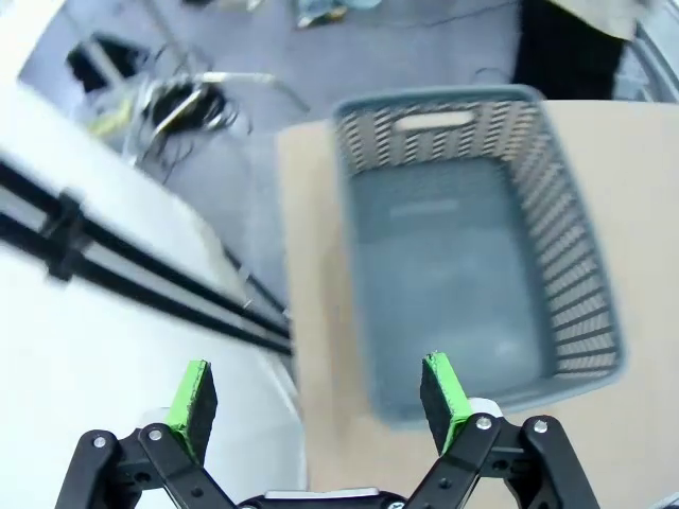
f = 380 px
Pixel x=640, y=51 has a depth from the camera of 61.8 in.
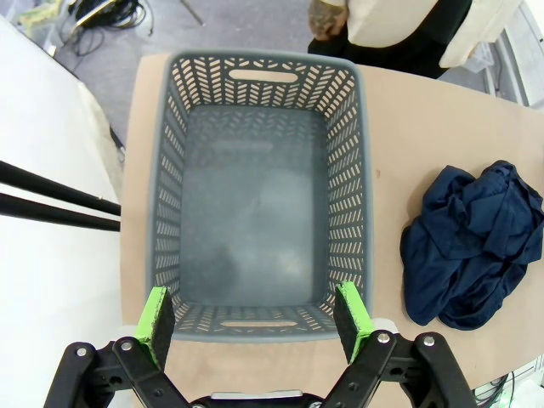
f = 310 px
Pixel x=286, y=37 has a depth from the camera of 56.1 in.
